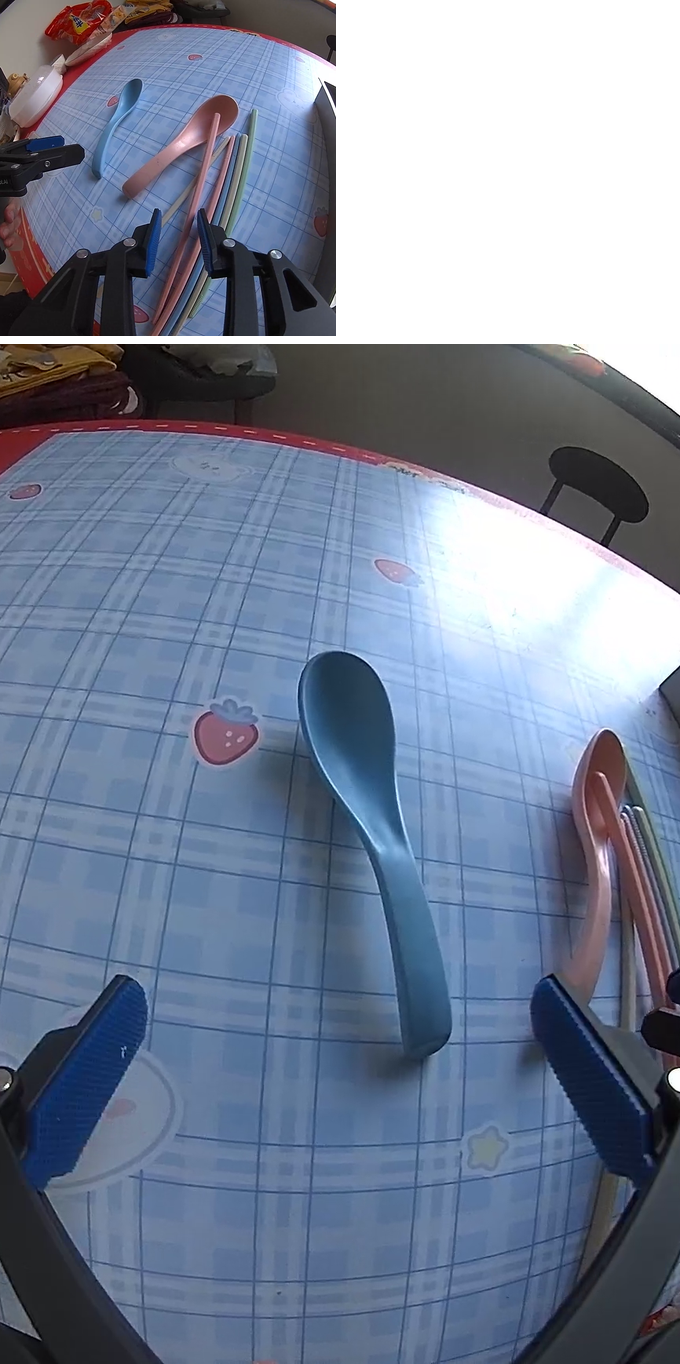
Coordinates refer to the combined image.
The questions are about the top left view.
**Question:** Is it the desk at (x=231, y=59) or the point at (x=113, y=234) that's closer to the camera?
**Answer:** the point at (x=113, y=234)

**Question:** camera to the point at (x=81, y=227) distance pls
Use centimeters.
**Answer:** approximately 16.1 cm

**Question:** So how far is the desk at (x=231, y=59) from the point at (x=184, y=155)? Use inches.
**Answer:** approximately 7.9 in

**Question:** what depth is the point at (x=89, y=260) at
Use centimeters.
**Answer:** approximately 6.3 cm

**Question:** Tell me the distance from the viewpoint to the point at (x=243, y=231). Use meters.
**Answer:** approximately 0.118 m

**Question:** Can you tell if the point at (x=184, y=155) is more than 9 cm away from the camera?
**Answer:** yes

